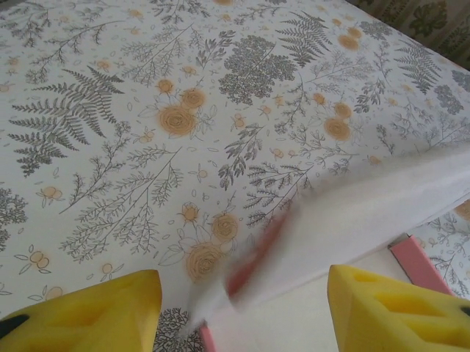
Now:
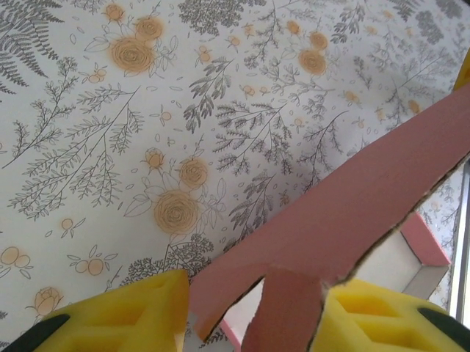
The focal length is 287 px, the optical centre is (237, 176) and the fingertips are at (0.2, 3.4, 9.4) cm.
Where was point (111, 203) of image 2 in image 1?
[148, 251]
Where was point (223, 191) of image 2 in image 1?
[251, 246]
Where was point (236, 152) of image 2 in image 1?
[265, 210]
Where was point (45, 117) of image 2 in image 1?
[100, 171]
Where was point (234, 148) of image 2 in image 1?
[263, 206]
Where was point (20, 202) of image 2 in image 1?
[69, 245]
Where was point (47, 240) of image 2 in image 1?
[88, 282]
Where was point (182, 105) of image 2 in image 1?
[217, 165]
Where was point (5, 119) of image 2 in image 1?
[67, 171]
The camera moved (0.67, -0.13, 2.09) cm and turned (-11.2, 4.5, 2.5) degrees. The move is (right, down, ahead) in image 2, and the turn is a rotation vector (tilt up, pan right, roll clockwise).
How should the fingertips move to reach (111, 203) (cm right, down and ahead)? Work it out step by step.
Match in image 1: (148, 251)
Lens distortion: small
Without the rotation = (148, 251) rotated by (11.2, -4.5, -2.5) degrees = (128, 199)
Shift in x = 128 - 111 = 17 px
Pixels from centre = 128 - 237 = -109 px
Depth = (focal length * move right - pixels from centre * move ahead) / shift = (287 * 0.67 - (-109) * 2.09) / 17 = (192.29 - (-227.81)) / 17 = 420.1 / 17 = 24.7 cm
Right of the camera = (x - centre x) * depth / focal length = (111 - 237) * 24.7 / 287 = -10.8 cm
Down from the camera = (y - centre y) * depth / focal length = (203 - 176) * 24.7 / 287 = 2.3 cm
From the fingertips = (right, down, depth) - fingertips = (-10.8, 2.3, 24.7) - (0.2, 3.4, 9.4) = (-11.0, -1.1, 15.3) cm
Is that point where the fingertips would close? no
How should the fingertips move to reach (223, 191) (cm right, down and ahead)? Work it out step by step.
Match in image 1: (251, 246)
Lens distortion: small
Without the rotation = (251, 246) rotated by (11.2, -4.5, -2.5) degrees = (230, 188)
Shift in x = 230 - 223 = 7 px, too small to triangulate
Depth ~ 28.0 cm
Right of the camera = (x - centre x) * depth / focal length = (223 - 237) * 28.0 / 287 = -1.4 cm
Down from the camera = (y - centre y) * depth / focal length = (191 - 176) * 28.0 / 287 = 1.5 cm
From the fingertips = (right, down, depth) - fingertips = (-1.4, 1.5, 28.0) - (0.2, 3.4, 9.4) = (-1.6, -1.9, 18.6) cm
Is that point where the fingertips would close? no
